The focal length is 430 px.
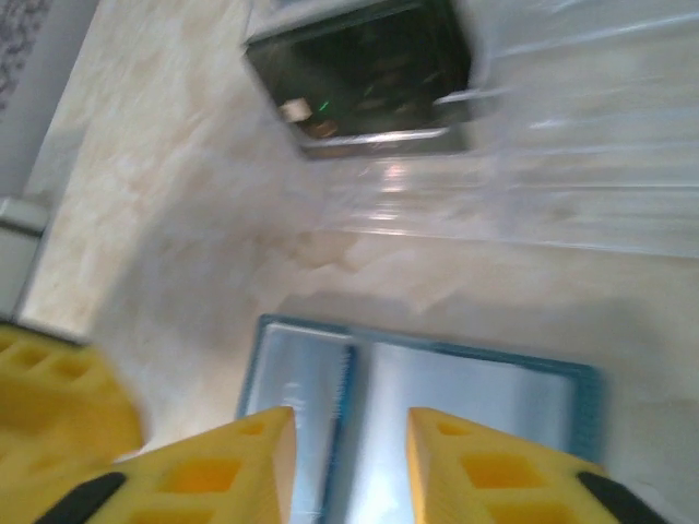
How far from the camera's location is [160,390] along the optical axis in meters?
0.27

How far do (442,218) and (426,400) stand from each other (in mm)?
76

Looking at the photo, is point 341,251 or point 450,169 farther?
point 341,251

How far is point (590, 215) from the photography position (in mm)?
152

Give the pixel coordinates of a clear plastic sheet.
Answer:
(590, 175)

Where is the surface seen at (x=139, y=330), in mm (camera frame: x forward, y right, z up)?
(297, -146, -44)

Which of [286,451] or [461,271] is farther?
[461,271]

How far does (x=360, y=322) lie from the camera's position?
0.20m

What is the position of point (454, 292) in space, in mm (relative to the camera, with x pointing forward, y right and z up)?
(174, 42, -10)

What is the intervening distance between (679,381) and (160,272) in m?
0.29

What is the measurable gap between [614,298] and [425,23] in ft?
0.35

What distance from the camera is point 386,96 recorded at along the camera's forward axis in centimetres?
15.5

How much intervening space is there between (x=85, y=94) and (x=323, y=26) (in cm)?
47.9

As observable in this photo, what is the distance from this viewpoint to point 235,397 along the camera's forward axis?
227 millimetres

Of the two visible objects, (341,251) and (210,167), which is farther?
(210,167)

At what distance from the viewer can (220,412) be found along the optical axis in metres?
0.23

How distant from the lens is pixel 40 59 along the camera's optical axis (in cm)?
57.8

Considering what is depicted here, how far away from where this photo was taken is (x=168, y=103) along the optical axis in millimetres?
368
